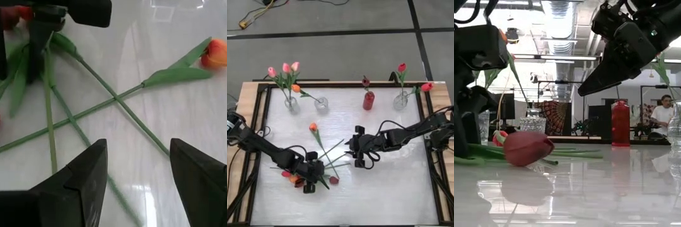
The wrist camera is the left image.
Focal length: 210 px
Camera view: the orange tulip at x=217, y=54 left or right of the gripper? Right.
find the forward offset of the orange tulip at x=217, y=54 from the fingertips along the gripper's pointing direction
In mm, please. 184 millimeters.
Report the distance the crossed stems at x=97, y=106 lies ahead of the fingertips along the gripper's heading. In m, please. 0.131 meters.
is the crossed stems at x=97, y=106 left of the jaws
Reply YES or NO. YES.
